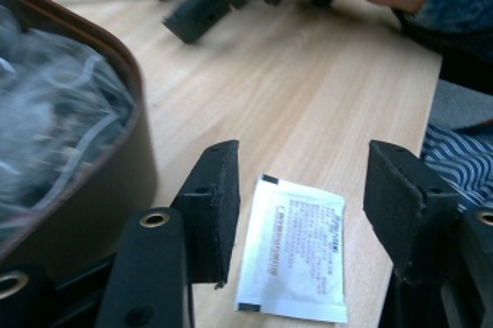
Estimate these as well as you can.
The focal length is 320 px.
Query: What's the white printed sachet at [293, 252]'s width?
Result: 0.050m or so.
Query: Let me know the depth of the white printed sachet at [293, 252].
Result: Roughly 0.157m.
